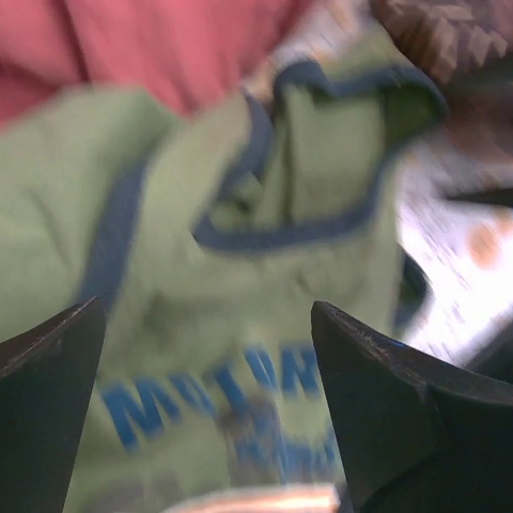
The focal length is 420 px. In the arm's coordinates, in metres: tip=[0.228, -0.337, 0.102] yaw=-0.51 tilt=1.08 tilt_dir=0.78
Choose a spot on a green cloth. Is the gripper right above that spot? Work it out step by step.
Green cloth: at (224, 419)
Spot straight below the gripper: (165, 311)
Error right in the image: about 0.028 m
Error up in the image: about -0.048 m
Image right, in the arm's axes = (cos(yaw), sin(yaw)) = (cos(-0.51), sin(-0.51)) = (0.873, -0.488)
Image up, in the arm's axes = (-sin(yaw), cos(yaw)) = (0.488, 0.873)
Move = error right * image right + error up * image up = 0.028 * (0.873, -0.488) + (-0.048) * (0.488, 0.873) = (0.001, -0.056) m
Target = tip + move = (0.228, -0.337) + (0.001, -0.056) = (0.229, -0.393) m
Distance to move = sqrt(0.001^2 + (-0.056)^2) = 0.056 m
Lined up (within 0.02 m)? 0.056 >= 0.02, so no
